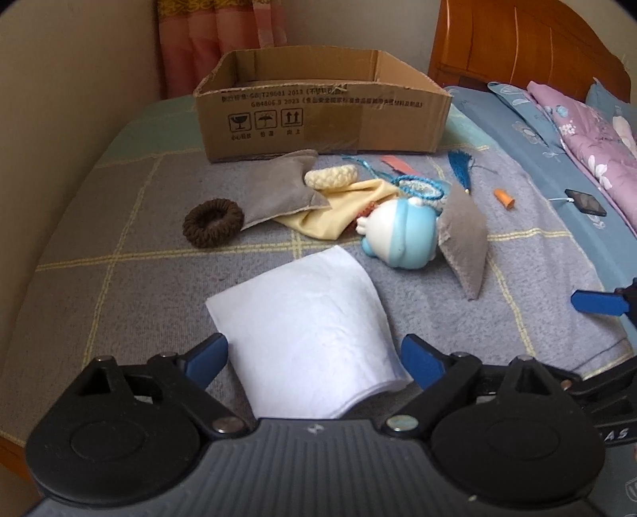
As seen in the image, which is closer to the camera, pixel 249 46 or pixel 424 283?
pixel 424 283

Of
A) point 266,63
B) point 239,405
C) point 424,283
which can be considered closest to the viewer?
point 239,405

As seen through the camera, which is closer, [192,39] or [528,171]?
[192,39]

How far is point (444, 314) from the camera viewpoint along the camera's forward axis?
0.179 meters

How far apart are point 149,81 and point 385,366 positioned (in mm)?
716

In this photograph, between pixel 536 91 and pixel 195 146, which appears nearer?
pixel 195 146

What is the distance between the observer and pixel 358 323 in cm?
14.5

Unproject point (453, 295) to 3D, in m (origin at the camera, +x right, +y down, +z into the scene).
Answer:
(0.096, 0.020, 0.189)

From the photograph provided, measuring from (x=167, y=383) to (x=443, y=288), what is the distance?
0.178 metres

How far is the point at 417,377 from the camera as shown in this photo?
0.393 feet

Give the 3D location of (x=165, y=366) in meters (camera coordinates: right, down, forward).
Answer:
(-0.049, 0.033, 0.085)

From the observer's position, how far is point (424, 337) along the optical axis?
0.554 feet

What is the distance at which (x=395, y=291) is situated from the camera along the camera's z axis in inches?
7.47

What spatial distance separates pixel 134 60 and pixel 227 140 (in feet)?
1.380

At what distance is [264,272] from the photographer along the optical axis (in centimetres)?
18.8

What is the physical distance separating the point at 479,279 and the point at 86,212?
0.358 meters

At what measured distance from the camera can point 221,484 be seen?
0.134 ft

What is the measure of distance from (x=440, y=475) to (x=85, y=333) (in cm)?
21.8

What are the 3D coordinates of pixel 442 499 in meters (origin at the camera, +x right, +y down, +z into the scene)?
(0.022, 0.041, 0.036)

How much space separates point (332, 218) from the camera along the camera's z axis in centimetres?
20.5

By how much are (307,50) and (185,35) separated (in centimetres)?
37.2

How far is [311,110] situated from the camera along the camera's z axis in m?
0.246

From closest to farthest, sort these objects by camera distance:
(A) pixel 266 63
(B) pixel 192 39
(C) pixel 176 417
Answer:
(C) pixel 176 417 → (A) pixel 266 63 → (B) pixel 192 39
